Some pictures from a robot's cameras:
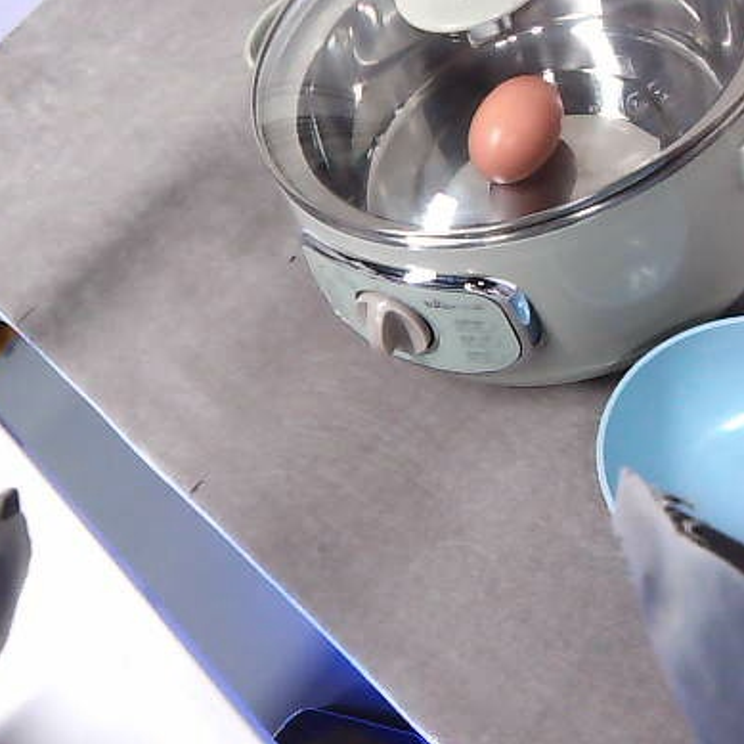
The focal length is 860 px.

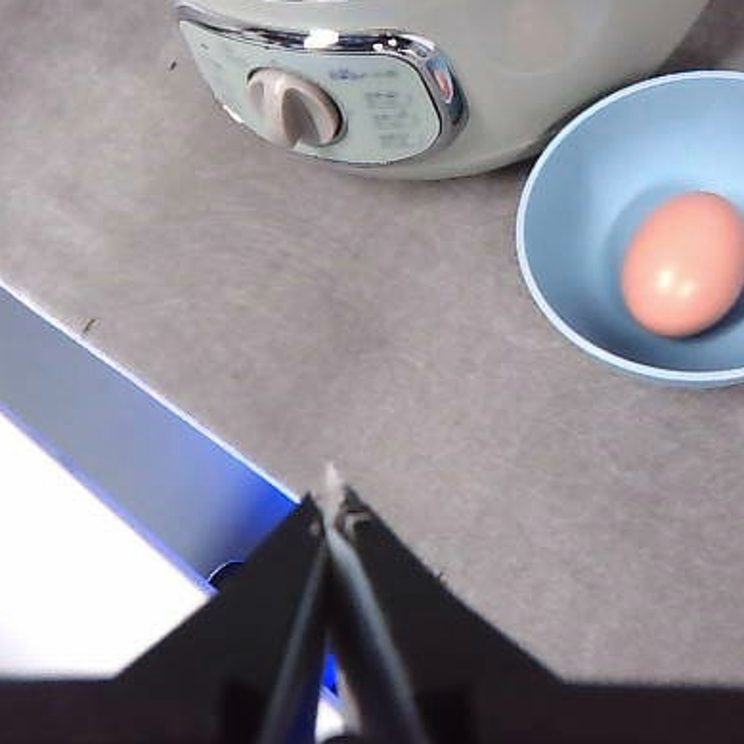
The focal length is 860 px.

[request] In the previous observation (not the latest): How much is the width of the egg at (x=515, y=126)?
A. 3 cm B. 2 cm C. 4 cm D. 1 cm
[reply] C
